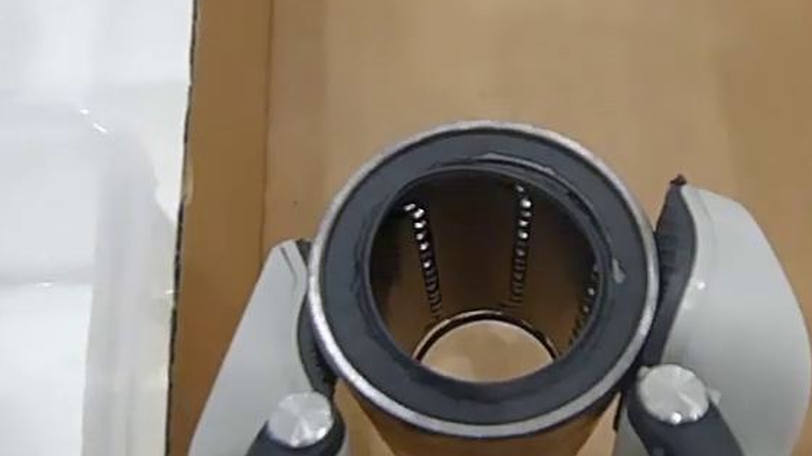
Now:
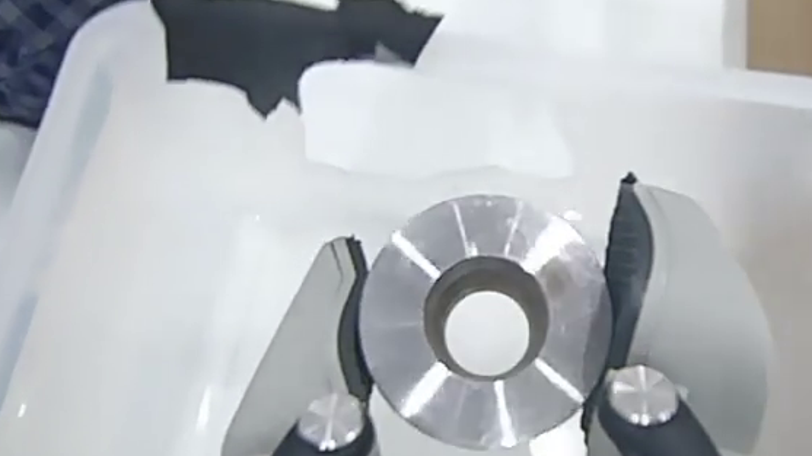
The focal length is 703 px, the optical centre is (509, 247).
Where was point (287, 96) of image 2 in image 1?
out of view
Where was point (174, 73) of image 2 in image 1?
out of view
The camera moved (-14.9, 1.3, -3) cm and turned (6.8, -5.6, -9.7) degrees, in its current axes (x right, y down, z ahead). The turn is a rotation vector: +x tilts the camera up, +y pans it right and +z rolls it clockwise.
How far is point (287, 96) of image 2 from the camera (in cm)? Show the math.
Same point in image 1: out of view, so can't triangulate
Depth by eye ≈ 18.3 cm
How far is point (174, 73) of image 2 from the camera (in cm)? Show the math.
Same point in image 1: out of view, so can't triangulate
Depth by eye ≈ 18.1 cm
